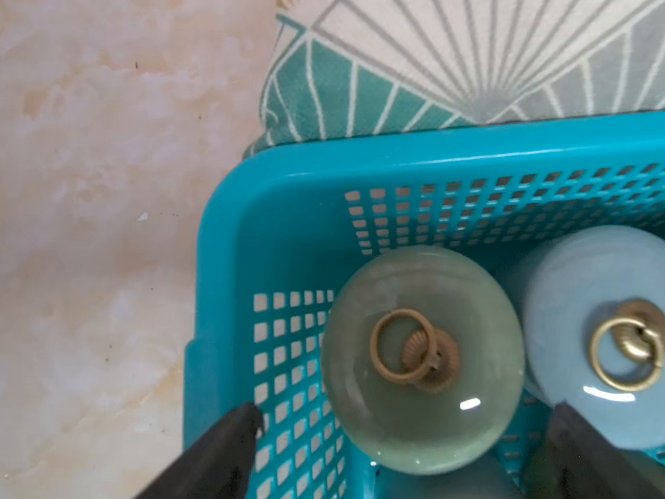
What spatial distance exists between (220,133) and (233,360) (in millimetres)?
169

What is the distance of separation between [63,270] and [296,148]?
0.670 ft

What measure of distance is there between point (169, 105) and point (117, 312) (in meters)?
0.13

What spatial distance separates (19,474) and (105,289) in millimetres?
105

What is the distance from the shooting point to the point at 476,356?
0.13m

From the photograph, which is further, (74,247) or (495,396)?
(74,247)

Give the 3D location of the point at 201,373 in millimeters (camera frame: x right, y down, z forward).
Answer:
(-41, 38, 130)

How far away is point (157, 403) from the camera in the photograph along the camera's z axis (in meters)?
0.24

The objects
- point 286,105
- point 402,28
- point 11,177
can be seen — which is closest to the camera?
point 402,28

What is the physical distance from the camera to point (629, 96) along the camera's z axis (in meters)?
0.11

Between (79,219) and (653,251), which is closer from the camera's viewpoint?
(653,251)

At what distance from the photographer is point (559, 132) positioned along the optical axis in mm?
115

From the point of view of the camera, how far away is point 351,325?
136 millimetres

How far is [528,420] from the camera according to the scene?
0.665ft

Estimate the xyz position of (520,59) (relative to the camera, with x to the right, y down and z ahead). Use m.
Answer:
(0.064, -0.061, 0.108)

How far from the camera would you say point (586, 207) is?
0.519 ft

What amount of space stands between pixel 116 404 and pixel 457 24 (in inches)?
10.44

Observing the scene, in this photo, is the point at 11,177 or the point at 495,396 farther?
the point at 11,177

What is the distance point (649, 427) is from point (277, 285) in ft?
0.50

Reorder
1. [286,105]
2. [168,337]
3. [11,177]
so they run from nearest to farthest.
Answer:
[286,105] < [168,337] < [11,177]

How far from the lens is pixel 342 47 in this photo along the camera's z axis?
0.368ft

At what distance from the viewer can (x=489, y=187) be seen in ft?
0.46

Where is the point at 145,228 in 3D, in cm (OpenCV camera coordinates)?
(-11.7, -1.4, 25.4)
